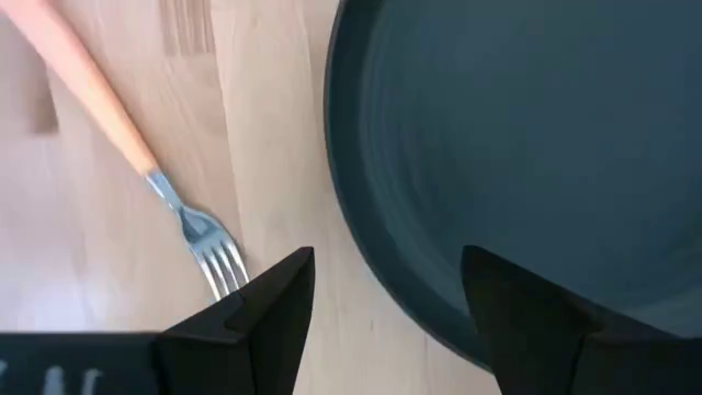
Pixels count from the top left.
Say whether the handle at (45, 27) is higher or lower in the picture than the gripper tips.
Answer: Higher.
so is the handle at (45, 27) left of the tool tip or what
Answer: Yes.
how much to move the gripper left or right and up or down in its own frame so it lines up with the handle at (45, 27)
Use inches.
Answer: 6in left and 3in up.
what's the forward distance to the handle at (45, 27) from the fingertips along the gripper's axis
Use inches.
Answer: Approximately 4in.
